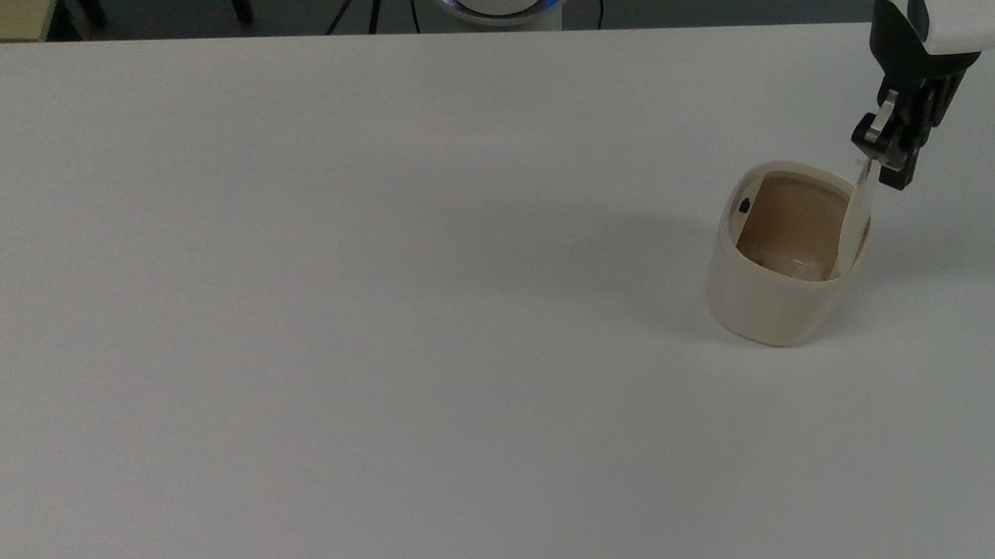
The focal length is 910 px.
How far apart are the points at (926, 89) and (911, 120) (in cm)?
2.8
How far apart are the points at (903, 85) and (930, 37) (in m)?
0.090
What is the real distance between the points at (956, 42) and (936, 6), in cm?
2.4
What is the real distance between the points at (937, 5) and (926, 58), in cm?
7.7
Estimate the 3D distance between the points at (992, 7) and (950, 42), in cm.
2.7
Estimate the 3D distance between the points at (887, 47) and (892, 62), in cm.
1.1
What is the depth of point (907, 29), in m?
0.588
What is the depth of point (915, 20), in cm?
54.9
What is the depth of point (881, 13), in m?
0.600
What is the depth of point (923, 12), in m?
0.534
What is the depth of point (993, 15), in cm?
51.8
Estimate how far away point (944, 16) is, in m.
0.521
